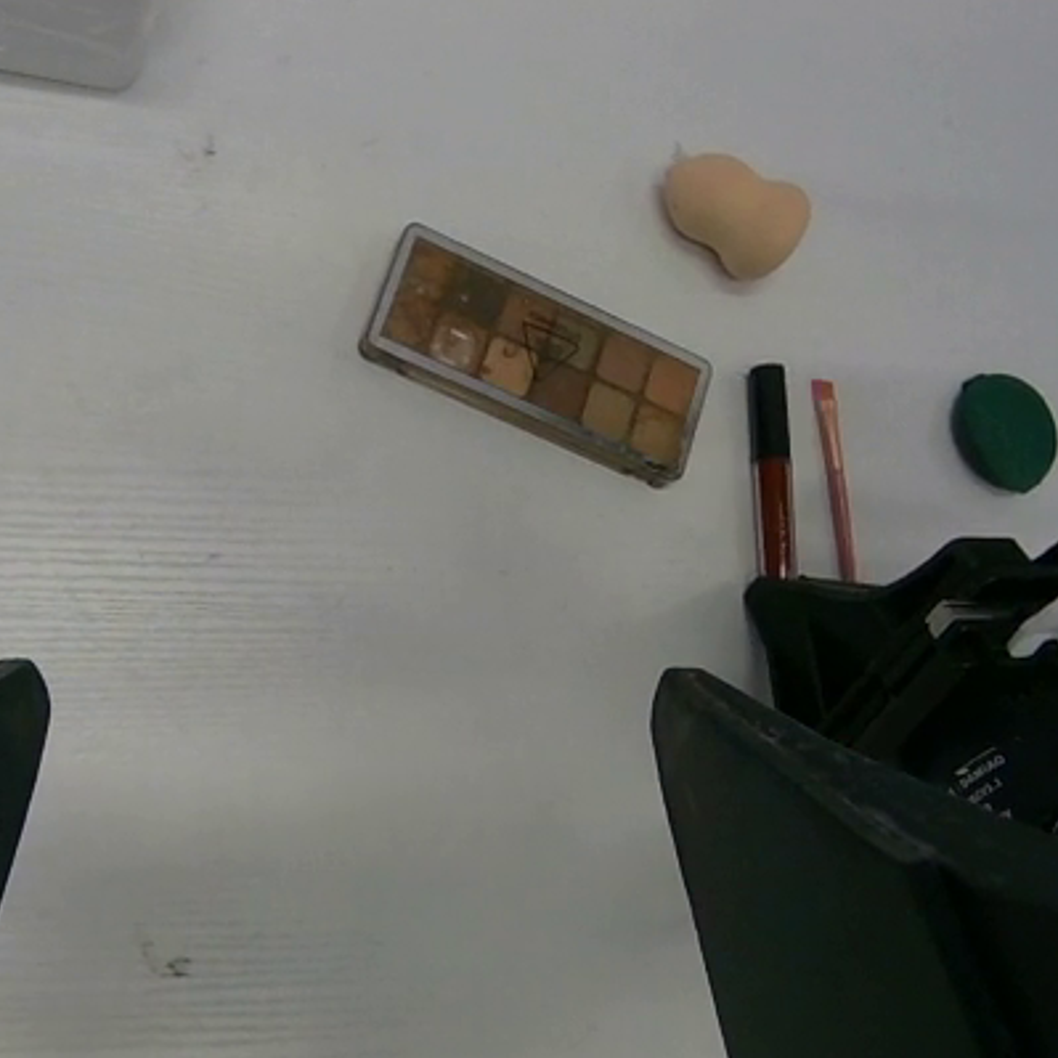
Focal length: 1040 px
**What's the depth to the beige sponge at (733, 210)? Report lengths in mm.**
385 millimeters

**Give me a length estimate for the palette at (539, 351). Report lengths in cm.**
12.9 centimeters

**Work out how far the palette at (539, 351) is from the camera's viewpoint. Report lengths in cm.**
38.0 centimeters

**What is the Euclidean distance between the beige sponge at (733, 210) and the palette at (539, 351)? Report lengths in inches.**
3.6 inches

